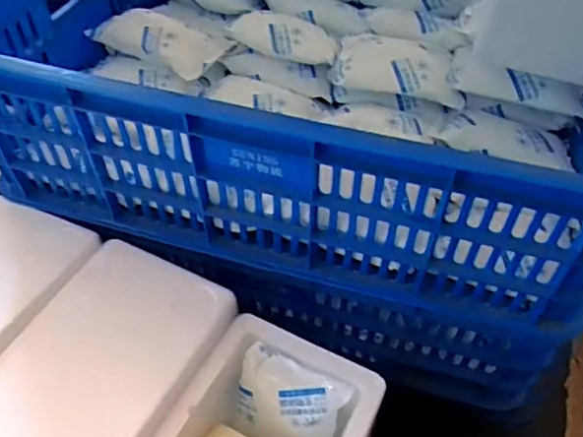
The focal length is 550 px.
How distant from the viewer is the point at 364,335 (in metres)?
0.592

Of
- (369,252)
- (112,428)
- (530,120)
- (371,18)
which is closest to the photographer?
(112,428)

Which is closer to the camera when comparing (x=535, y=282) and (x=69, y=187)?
(x=535, y=282)

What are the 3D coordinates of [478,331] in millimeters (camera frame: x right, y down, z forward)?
(175, 106, 514)

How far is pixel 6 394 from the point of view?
17.35 inches

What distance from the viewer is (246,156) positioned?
17.37 inches

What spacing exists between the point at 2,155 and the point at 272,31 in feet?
1.016

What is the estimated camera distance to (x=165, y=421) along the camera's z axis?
17.32 inches

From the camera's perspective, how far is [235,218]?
0.505 meters

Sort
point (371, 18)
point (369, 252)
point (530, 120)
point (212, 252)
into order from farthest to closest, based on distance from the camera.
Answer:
1. point (371, 18)
2. point (530, 120)
3. point (212, 252)
4. point (369, 252)

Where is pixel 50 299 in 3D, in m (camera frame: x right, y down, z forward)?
(-0.210, 0.071, 0.490)

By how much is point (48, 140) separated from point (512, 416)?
0.531 m

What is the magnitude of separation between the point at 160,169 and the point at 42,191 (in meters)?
0.155

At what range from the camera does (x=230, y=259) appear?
53.8cm

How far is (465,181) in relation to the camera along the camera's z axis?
1.282 ft

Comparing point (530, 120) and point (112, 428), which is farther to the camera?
point (530, 120)

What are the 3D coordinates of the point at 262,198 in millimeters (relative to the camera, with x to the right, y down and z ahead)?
(-25, -18, 482)

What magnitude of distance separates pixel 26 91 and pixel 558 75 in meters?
0.497

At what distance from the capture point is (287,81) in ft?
2.173

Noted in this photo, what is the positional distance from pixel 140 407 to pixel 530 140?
451mm

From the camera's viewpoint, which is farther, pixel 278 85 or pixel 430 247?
pixel 278 85

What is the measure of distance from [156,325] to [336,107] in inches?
12.78

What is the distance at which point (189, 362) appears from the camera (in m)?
0.459
